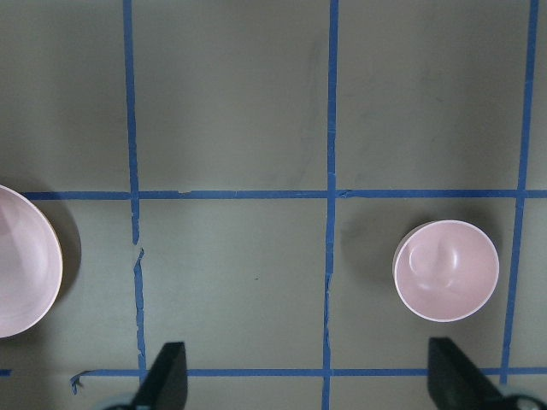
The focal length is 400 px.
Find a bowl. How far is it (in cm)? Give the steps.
Position in the image: (445, 260)
Endpoints: (445, 220), (445, 321)
Size in pixels = 321 - 220 = 101 px
Physical size ≈ 12.0 cm
Distance = focal length × physical size / size in pixels = 400 × 12.0 / 101 = 47.5 cm
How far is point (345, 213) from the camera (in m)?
0.497
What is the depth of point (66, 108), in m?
0.478
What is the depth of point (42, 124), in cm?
48.0
